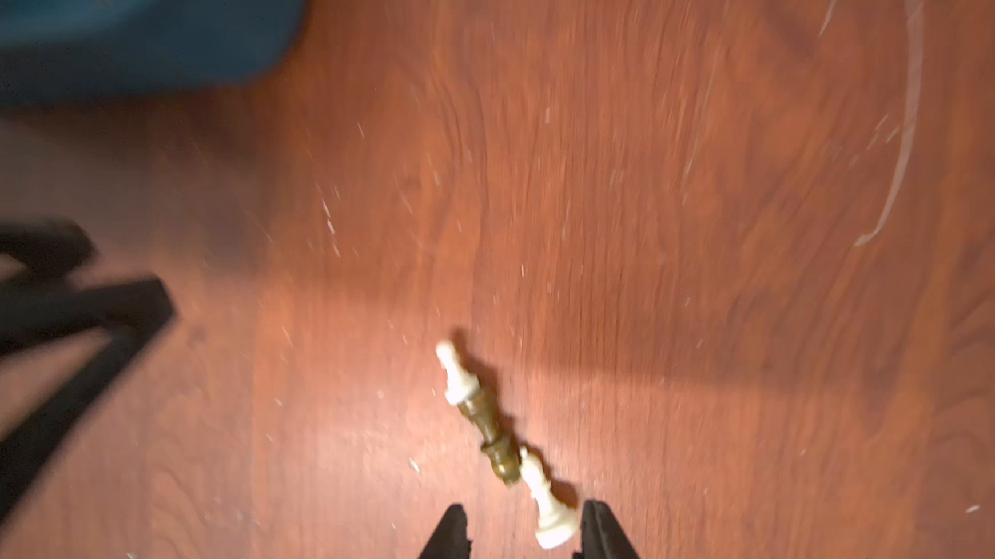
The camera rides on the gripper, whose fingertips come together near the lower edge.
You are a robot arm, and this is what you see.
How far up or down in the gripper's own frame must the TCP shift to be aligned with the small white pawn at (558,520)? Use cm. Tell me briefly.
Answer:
Shift 6.8 centimetres down.
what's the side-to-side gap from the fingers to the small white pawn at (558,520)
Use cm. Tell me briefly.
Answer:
About 1.1 centimetres to the right.
